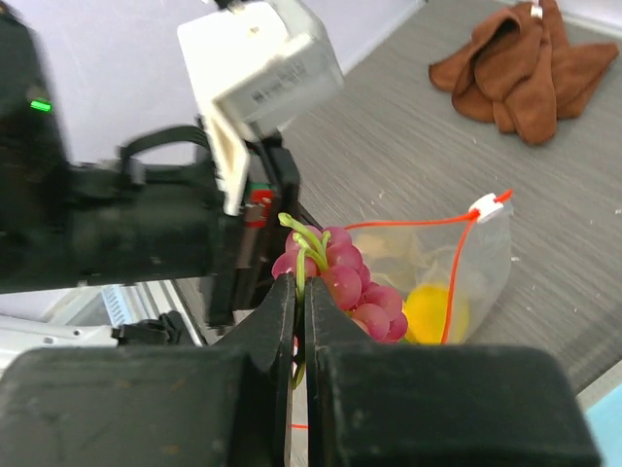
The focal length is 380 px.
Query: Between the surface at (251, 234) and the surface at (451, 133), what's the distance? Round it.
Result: about 18 in
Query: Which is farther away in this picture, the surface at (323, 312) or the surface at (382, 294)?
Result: the surface at (382, 294)
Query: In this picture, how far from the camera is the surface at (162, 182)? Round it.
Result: about 7 in
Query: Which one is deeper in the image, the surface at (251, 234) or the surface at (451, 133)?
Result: the surface at (451, 133)
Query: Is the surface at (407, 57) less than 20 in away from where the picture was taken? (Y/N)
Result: N
